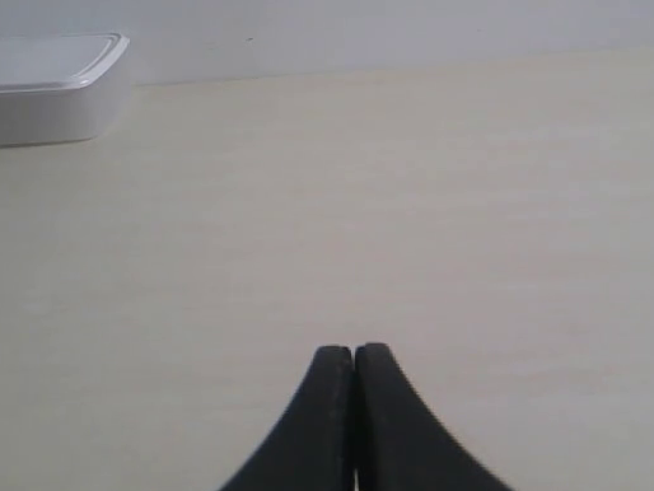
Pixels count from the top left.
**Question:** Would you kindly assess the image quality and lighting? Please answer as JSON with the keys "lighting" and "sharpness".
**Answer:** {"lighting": "soft and fairly even", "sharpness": "slightly soft"}

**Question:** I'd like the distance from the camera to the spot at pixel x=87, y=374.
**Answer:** 36 cm

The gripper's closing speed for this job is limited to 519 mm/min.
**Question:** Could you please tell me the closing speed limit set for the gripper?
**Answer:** 519 mm/min

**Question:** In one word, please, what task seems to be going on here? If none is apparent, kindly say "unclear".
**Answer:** Unclear

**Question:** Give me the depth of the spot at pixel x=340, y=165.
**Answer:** 51 cm

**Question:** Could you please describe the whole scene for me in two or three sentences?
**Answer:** The view looks over a mostly bare, pale beige surface, with a light greyish wall or panel along the back. A white or light grey object with rounded corners and a raised rim is partly visible at the upper left. Two dark, tapering gripper fingers come in from the bottom of the frame with their tips together.

